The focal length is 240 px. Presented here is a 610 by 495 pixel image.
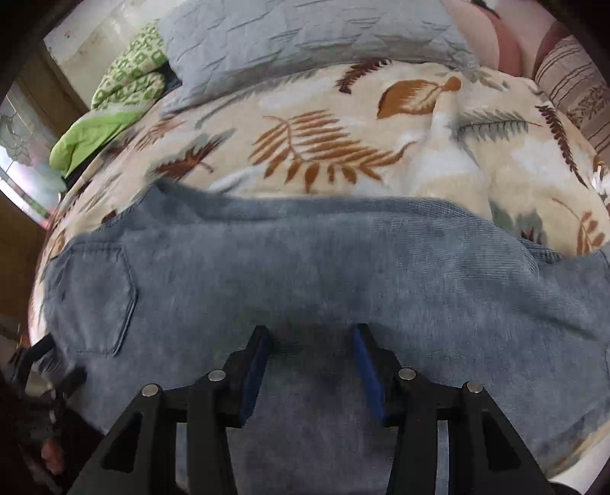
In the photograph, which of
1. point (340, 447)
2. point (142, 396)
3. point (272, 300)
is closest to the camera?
point (142, 396)

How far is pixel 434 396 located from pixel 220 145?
12.06 inches

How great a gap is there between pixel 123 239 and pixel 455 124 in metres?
0.330

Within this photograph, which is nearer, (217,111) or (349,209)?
(349,209)

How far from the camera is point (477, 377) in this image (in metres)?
0.091

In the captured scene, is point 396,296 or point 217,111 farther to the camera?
point 217,111

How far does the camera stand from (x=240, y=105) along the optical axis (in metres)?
0.291

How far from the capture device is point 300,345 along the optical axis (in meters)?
0.117

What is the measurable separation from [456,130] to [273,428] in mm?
260

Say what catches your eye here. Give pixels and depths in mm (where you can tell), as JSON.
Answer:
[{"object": "striped cushion", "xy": [572, 88]}, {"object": "bedspread", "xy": [343, 144], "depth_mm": 200}, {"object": "pants", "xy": [324, 274], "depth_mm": 126}]

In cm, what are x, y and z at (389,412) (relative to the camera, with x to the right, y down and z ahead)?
(2.6, 4.7, 6.2)

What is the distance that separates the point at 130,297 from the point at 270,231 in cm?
13.0

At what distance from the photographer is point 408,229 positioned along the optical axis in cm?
12.2

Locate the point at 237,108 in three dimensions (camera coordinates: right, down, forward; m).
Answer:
(-0.111, -0.247, 0.289)

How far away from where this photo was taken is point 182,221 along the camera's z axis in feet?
0.554

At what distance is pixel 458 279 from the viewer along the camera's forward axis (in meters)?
0.111

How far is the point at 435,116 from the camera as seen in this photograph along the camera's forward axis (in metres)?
0.165

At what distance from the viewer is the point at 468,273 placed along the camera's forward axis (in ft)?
0.359
